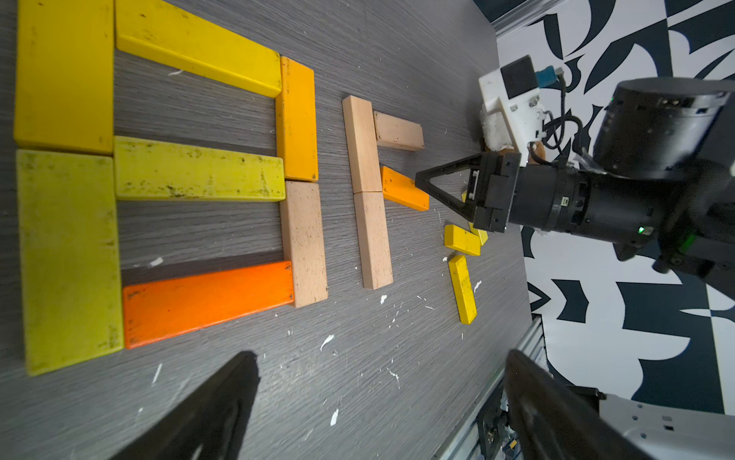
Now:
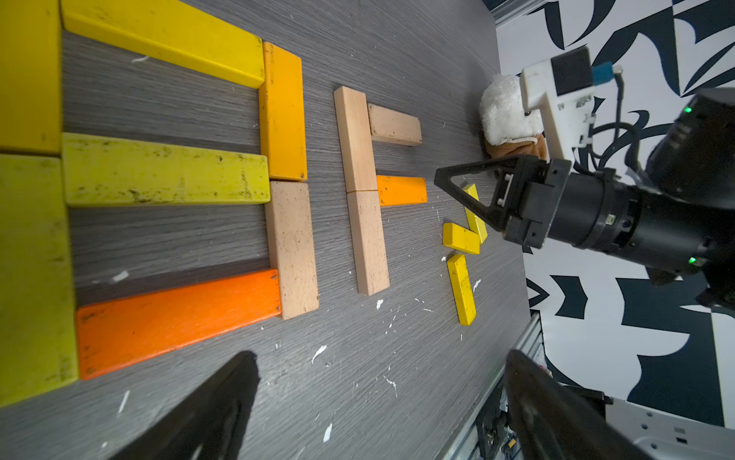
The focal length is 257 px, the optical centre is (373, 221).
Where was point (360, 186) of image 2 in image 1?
[366, 187]
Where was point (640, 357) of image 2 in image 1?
[641, 361]
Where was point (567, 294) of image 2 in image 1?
[568, 298]
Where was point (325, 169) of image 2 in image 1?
[334, 171]
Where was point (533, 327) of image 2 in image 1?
[534, 331]
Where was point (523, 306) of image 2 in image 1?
[524, 309]
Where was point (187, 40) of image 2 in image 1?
[216, 56]
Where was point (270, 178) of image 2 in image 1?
[285, 178]
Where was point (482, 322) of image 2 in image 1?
[482, 322]
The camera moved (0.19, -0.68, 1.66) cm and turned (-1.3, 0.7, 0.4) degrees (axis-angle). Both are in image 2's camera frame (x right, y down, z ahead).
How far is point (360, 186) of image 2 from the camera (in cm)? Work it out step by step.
In image 1: (366, 187)
Lens distortion: small
Without the rotation = (366, 187) rotated by (1.3, -0.7, -0.4) degrees = (363, 181)
Shift in y = 181 - 186 = -5 px, too small to triangulate
Estimated depth ≈ 23.7 cm
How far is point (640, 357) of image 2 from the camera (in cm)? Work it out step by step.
In image 1: (641, 361)
Lens distortion: small, but non-square pixels can throw off triangulation
Estimated depth ≈ 56.3 cm
